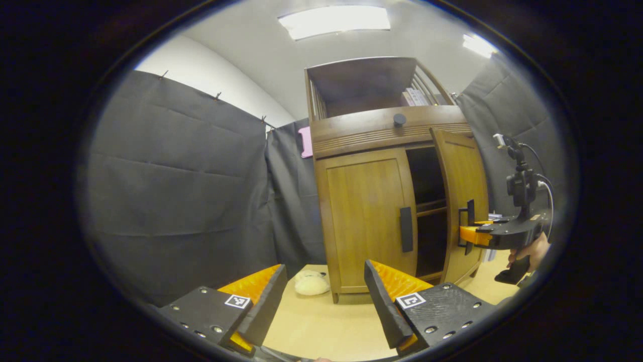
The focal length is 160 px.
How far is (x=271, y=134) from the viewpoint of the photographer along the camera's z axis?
1.64 metres

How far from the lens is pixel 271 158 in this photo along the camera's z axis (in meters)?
1.51

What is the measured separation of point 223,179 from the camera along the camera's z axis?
1.01m

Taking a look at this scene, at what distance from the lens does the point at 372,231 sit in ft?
1.46

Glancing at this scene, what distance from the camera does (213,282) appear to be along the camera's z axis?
0.65 metres

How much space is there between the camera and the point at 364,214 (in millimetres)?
457

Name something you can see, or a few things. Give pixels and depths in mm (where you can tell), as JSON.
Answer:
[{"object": "brown wooden shoe cabinet", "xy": [374, 136], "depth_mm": 471}, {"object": "table", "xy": [321, 322]}]

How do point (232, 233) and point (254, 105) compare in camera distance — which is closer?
point (232, 233)

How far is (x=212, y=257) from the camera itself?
2.410 ft

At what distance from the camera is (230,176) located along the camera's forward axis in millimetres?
1075

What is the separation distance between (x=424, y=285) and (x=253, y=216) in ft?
4.10

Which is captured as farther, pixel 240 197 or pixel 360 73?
pixel 240 197

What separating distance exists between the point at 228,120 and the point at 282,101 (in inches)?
83.51

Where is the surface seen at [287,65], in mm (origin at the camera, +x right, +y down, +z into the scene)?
(-576, -2259, 1988)

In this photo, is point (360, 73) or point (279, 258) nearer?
point (360, 73)

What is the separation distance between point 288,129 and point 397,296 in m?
1.71

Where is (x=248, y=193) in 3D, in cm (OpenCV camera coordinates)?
(-57.6, 9.3, 119.3)

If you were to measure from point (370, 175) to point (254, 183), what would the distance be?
1.09m
